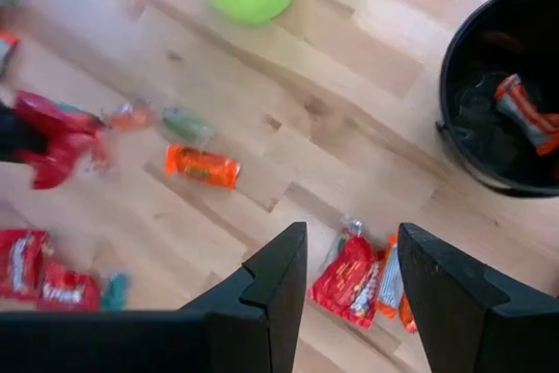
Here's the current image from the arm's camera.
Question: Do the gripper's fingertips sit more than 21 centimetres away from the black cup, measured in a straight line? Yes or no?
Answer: yes

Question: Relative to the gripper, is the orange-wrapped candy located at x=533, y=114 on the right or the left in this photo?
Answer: right

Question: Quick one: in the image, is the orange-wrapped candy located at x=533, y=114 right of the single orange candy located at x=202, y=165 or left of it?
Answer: right

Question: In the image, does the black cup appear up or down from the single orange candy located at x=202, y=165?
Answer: up

